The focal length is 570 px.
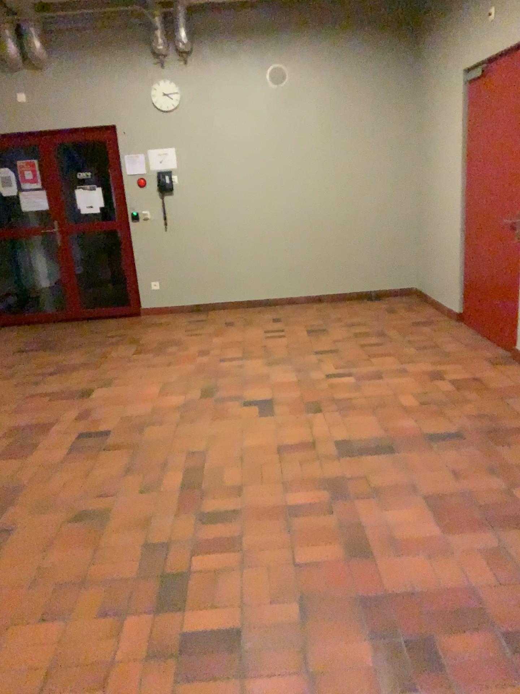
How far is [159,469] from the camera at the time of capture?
9.92 ft

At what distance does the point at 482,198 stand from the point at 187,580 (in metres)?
3.88

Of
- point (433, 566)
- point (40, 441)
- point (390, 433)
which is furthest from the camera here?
point (40, 441)

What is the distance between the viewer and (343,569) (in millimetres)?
2143

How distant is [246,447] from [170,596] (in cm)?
121

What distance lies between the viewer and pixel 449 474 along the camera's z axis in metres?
2.75

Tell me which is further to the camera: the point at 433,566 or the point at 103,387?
the point at 103,387

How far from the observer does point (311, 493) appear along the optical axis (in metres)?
2.68

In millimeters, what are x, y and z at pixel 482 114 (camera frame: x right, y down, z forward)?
(1785, -1802, 4582)

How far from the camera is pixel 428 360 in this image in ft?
14.3

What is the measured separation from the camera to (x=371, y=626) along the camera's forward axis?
73.2 inches

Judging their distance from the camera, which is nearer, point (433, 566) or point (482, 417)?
point (433, 566)

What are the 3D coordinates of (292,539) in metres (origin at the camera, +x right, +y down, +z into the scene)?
(0.14, 0.82, 2.35)

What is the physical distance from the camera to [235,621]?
193 cm

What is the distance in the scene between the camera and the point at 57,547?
7.92 feet

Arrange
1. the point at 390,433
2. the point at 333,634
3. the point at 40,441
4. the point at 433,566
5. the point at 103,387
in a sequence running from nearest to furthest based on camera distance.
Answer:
the point at 333,634
the point at 433,566
the point at 390,433
the point at 40,441
the point at 103,387

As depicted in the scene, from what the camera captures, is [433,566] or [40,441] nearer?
[433,566]

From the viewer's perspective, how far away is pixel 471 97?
15.5ft

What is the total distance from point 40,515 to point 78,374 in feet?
6.91

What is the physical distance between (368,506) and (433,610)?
0.65 metres

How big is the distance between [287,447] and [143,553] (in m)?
1.08

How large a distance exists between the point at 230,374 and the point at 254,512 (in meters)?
1.93

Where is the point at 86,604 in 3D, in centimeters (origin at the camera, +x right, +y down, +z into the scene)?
(-62, 95, 206)
